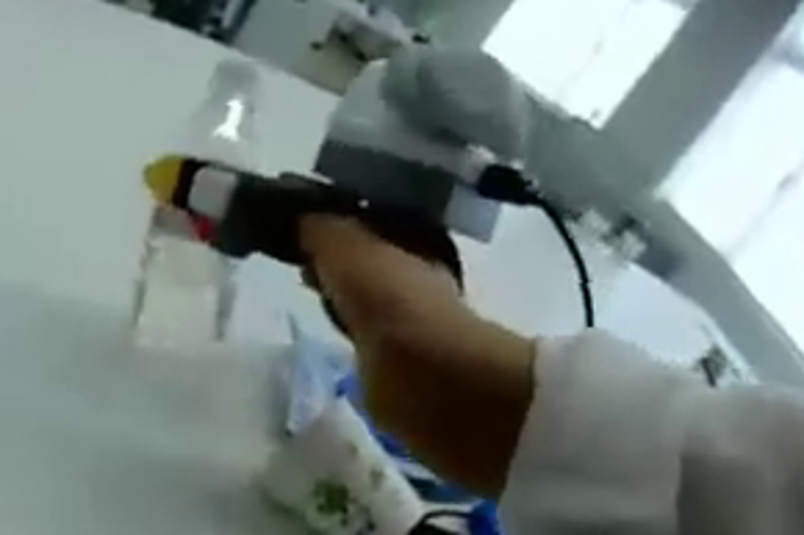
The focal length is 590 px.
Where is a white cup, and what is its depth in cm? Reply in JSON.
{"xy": [331, 472], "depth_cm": 30.8}
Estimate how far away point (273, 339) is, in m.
0.453
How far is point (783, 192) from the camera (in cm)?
221.0
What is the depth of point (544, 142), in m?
2.407
